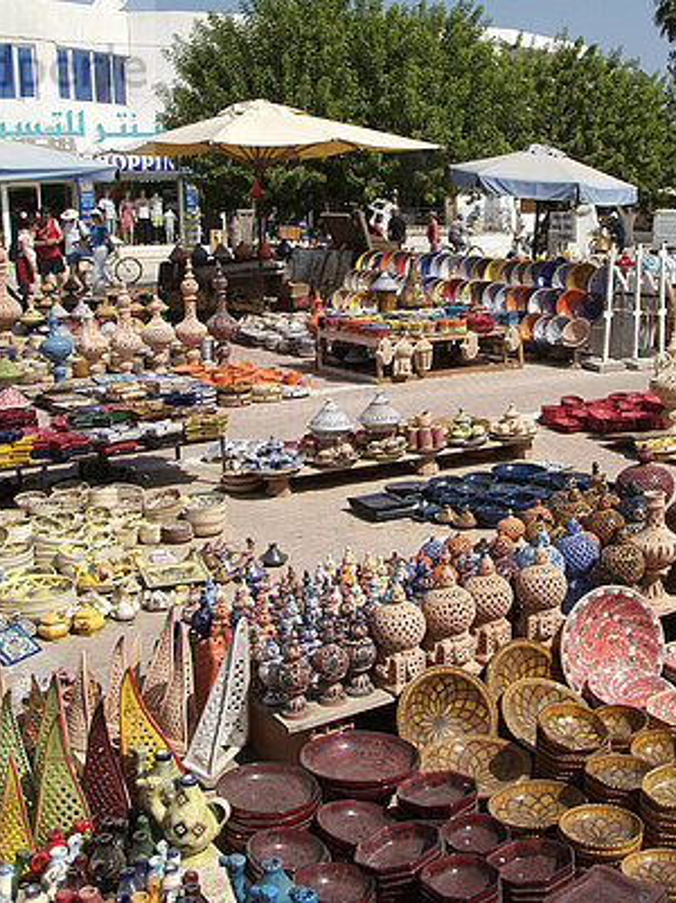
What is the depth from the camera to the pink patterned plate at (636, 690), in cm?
514.1
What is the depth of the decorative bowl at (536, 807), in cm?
423.8
